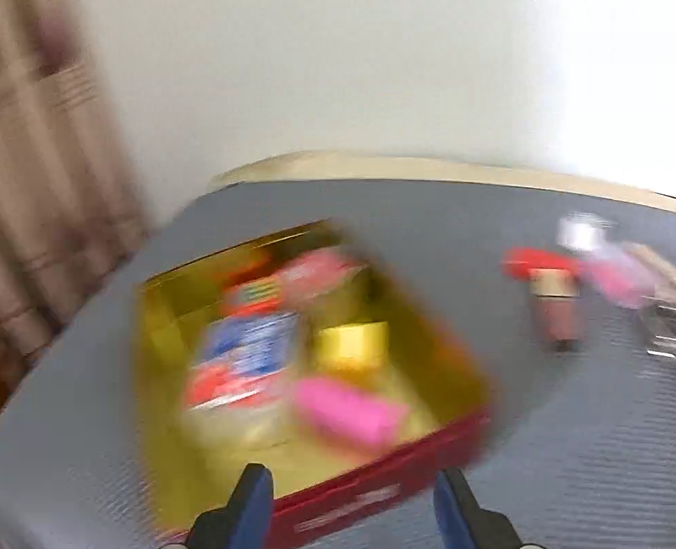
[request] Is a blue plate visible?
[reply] No.
